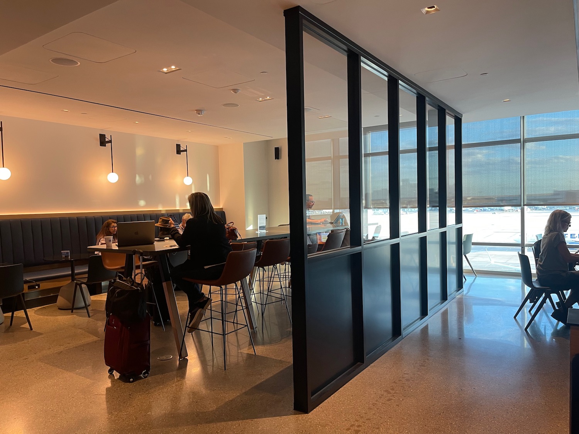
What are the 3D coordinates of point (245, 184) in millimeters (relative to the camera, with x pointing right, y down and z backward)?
(-1052, -763, -9914)

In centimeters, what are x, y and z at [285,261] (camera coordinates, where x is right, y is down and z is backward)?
(-5, 52, -483)

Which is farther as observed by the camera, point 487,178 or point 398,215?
point 487,178

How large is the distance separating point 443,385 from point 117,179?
6884 millimetres

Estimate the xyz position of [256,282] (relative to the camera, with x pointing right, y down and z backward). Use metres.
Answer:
(-0.57, 1.14, -7.18)

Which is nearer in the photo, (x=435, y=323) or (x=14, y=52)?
(x=14, y=52)

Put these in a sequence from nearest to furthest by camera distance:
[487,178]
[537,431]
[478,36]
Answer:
[537,431] < [478,36] < [487,178]

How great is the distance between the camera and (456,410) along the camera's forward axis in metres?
2.75

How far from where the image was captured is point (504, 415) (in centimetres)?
268

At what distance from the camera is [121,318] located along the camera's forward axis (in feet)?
10.7

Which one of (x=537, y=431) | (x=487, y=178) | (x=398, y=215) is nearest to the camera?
(x=537, y=431)

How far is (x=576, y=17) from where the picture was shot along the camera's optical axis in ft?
9.48

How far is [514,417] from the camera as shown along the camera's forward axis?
2639 millimetres

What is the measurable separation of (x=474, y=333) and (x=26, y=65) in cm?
528

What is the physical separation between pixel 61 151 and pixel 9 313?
290cm

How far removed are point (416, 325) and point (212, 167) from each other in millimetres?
6866

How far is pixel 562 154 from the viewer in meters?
6.95

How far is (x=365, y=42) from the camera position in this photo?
336 centimetres

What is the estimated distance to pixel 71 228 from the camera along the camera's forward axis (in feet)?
23.2

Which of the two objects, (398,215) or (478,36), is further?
(398,215)

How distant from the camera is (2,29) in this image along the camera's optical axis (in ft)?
8.96

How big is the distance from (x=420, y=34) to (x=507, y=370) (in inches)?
109

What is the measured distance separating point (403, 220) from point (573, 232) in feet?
14.3
